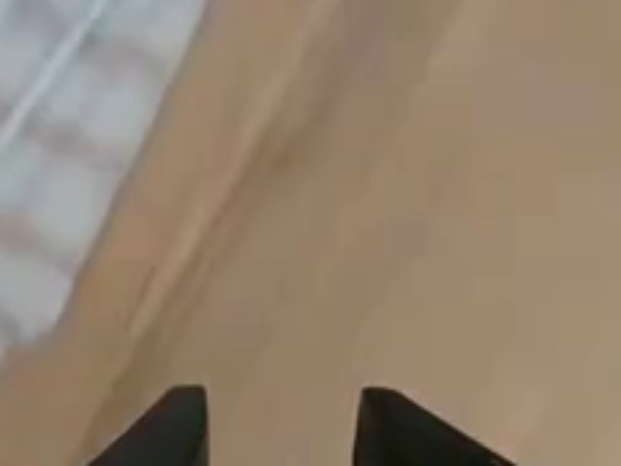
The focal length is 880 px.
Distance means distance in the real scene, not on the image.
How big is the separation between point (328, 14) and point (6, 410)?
16.6cm

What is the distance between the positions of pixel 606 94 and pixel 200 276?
154 mm

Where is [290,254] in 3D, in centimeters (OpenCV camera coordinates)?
(-0.8, 0.7, 28.9)

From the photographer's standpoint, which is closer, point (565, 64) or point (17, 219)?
point (17, 219)

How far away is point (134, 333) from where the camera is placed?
27.4cm

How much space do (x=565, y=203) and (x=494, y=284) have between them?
38 millimetres

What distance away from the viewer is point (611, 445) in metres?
0.308

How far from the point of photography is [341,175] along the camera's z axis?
0.972 feet

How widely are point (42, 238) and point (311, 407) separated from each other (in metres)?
0.101

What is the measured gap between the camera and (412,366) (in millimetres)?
294

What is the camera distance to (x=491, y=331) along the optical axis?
11.91 inches

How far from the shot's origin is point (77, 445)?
0.870ft

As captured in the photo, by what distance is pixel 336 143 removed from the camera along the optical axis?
0.297 meters

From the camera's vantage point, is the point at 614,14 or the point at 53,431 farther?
the point at 614,14

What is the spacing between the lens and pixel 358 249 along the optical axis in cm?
29.5

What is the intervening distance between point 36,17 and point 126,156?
5.3 centimetres

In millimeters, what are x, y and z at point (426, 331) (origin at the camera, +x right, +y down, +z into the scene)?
(36, 32, 297)

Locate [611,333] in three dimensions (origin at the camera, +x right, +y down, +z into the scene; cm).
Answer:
(9.9, 3.4, 31.3)

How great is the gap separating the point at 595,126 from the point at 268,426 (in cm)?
15.2

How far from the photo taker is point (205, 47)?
289mm

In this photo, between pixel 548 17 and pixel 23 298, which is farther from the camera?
pixel 548 17
